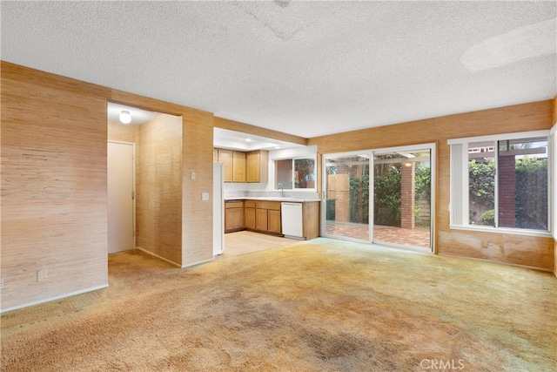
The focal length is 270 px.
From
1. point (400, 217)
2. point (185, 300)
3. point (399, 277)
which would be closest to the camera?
point (185, 300)

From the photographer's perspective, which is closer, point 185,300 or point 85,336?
point 85,336

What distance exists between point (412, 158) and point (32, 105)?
18.9ft

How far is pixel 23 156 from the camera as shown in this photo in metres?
2.75

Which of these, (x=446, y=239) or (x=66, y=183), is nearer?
(x=66, y=183)

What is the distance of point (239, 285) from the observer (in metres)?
3.35

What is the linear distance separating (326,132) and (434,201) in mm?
2663

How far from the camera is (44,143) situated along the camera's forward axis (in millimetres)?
2875

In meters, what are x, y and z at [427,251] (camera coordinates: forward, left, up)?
(4.95, -2.78, -1.22)

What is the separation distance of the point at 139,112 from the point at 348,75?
335 centimetres

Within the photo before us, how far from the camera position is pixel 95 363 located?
1.86 meters

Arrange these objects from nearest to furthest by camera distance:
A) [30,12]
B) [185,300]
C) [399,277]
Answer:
[30,12]
[185,300]
[399,277]

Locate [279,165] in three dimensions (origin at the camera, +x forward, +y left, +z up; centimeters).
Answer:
(788, -4, 62)

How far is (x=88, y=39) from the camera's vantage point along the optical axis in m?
2.26

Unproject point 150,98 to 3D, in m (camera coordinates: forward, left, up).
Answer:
(3.75, 1.81, 1.24)

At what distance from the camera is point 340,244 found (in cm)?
569

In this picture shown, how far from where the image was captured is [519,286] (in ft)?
10.8

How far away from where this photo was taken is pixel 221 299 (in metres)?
2.92

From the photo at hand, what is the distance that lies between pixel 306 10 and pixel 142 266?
4109 millimetres

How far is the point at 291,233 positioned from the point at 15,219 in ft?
15.8

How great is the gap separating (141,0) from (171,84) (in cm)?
152

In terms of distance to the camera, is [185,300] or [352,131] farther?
[352,131]

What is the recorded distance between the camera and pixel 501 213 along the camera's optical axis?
14.1ft
